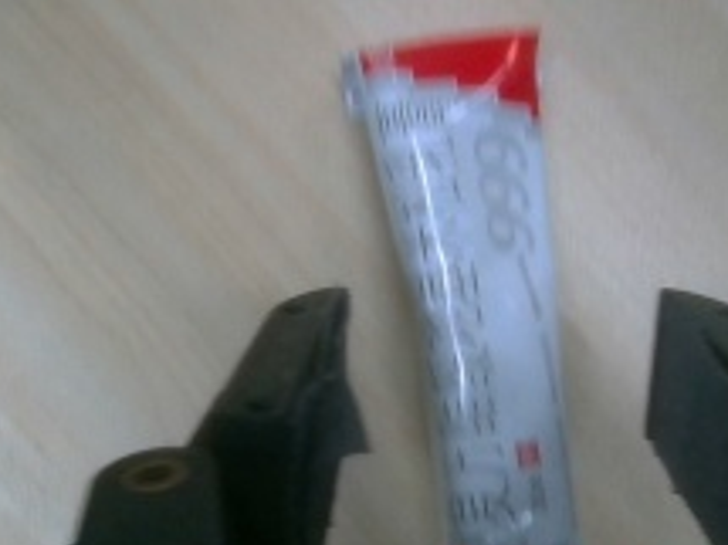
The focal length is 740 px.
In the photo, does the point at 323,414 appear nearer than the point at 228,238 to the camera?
Yes

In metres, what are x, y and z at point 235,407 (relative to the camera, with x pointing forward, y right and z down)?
(0.072, -0.012, 0.013)

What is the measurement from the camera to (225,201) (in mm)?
130

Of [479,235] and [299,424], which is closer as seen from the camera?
[299,424]

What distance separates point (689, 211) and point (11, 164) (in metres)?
0.118

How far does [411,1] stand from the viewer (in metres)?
0.130

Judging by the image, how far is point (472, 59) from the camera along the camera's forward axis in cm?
11.7

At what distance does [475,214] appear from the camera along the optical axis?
113 millimetres

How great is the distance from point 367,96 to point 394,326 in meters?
0.039

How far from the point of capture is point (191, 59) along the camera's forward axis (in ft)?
0.433

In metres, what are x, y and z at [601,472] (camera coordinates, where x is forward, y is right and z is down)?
(0.124, 0.041, 0.035)

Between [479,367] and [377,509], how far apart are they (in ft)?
0.116

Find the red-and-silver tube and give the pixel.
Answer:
(479,346)

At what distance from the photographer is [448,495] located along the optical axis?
0.108 metres

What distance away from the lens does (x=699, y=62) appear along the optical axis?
0.126 meters

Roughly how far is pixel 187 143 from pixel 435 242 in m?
0.049

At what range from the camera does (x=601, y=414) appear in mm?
124

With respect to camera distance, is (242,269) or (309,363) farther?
(242,269)
